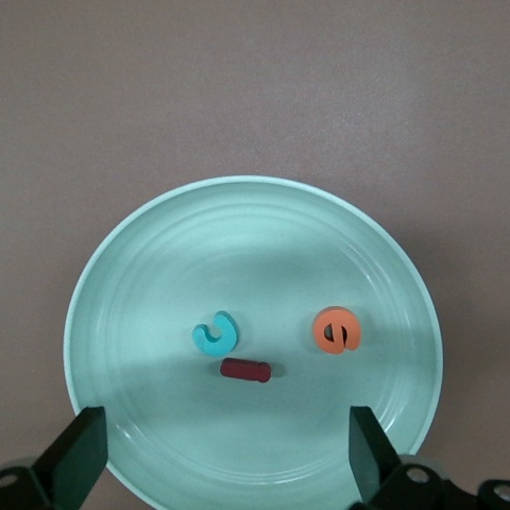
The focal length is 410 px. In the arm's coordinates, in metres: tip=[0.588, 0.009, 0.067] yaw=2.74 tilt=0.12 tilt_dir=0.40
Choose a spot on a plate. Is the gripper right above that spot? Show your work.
Plate: pixel (267, 250)
Going straight down, the gripper lands at: (247, 346)
Offset right in the image ≈ 0.011 m
Offset up in the image ≈ 0.055 m
Image right, in the arm's axes = (cos(yaw), sin(yaw)) = (cos(2.74), sin(2.74)) = (-0.920, 0.391)
Image up, in the arm's axes = (-sin(yaw), cos(yaw)) = (-0.391, -0.920)
Move = offset right × image right + offset up × image up = 0.011 × (-0.920, 0.391) + 0.055 × (-0.391, -0.920) = (-0.032, -0.046) m
New position = tip + move = (0.588, 0.009) + (-0.032, -0.046) = (0.556, -0.037) m
Length of the move = √((-0.032)² + (-0.046)²) = 0.056 m
Lined up (within 0.02 m)? 0.056 ≥ 0.02, so no
